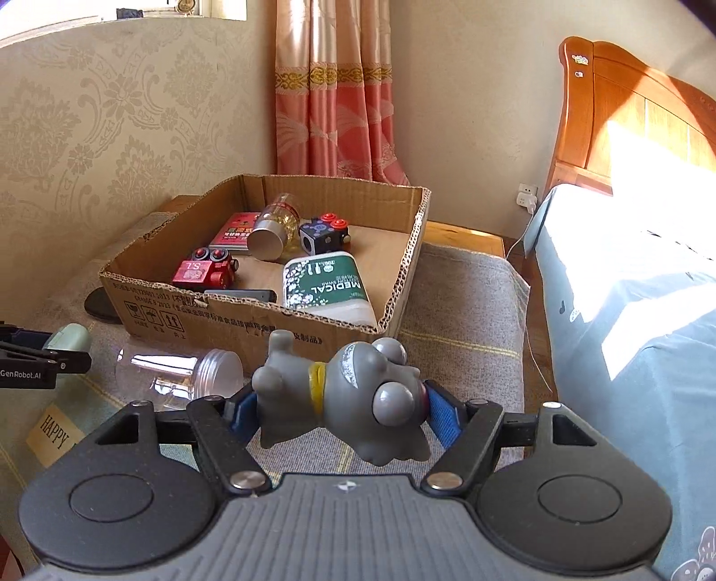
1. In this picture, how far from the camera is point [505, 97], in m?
around 1.030 metres
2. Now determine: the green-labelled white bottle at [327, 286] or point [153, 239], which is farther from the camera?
point [153, 239]
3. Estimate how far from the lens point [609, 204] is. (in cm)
around 84.6 centimetres
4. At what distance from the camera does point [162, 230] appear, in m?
around 0.307 metres
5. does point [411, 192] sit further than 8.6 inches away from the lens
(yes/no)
yes
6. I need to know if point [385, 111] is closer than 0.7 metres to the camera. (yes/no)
no
